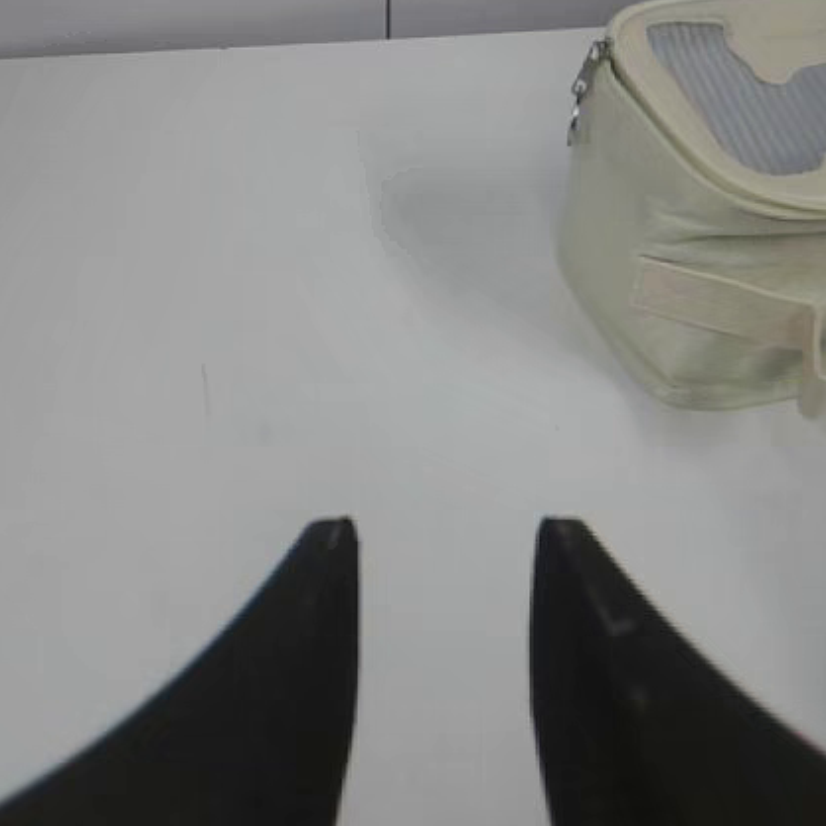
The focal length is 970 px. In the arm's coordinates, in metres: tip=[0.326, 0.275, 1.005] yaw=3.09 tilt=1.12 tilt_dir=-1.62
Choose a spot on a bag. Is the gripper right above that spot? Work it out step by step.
Bag: pixel (779, 255)
Going straight down, the gripper lands: below the image
Gap right in the image ≈ 0.145 m
Gap up in the image ≈ 0.243 m
Image right, in the arm's axes = (cos(yaw), sin(yaw)) = (cos(3.09), sin(3.09)) = (-0.999, 0.052)
Image up, in the arm's axes = (-sin(yaw), cos(yaw)) = (-0.052, -0.999)
Move = gap right * image right + gap up * image up = 0.145 * (-0.999, 0.052) + 0.243 * (-0.052, -0.999) = (-0.157, -0.235) m
Target = tip + move = (0.326, 0.275) + (-0.157, -0.235) = (0.169, 0.040) m
Distance to move = sqrt((-0.157)^2 + (-0.235)^2) = 0.283 m
Lined up (within 0.02 m)? 0.283 >= 0.02, so no
